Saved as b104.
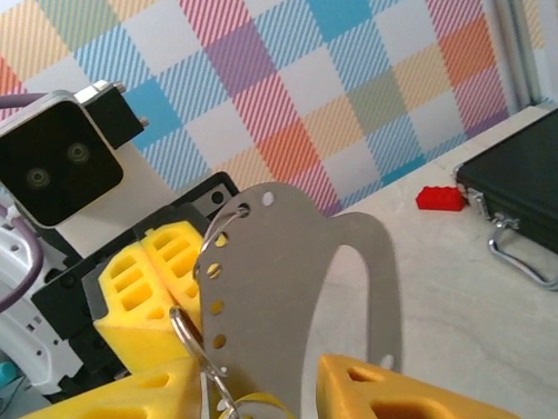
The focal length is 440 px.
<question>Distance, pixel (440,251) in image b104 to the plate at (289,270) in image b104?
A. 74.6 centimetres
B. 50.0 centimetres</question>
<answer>B. 50.0 centimetres</answer>
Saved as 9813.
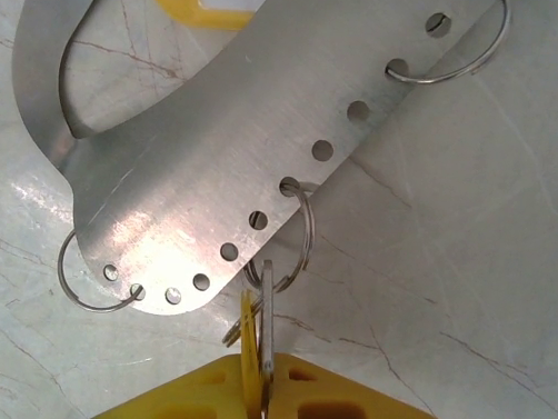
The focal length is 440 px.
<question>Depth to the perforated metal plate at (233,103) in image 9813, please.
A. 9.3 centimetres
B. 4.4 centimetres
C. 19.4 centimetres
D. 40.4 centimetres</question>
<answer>A. 9.3 centimetres</answer>
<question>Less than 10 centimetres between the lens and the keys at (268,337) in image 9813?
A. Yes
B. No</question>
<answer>A. Yes</answer>
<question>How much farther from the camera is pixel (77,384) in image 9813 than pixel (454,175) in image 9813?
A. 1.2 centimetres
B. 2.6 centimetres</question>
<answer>B. 2.6 centimetres</answer>
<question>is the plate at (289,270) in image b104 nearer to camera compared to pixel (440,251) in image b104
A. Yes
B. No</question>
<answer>A. Yes</answer>
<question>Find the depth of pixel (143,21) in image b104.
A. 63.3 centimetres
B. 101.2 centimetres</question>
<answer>A. 63.3 centimetres</answer>
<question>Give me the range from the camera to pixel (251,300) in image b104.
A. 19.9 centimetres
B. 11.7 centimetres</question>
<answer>B. 11.7 centimetres</answer>
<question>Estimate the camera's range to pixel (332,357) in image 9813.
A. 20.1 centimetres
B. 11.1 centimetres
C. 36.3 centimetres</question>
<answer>B. 11.1 centimetres</answer>
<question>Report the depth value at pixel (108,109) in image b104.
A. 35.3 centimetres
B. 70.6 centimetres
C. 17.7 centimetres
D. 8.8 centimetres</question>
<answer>C. 17.7 centimetres</answer>
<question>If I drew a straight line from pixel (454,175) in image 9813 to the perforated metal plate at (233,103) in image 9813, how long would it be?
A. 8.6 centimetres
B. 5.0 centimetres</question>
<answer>B. 5.0 centimetres</answer>
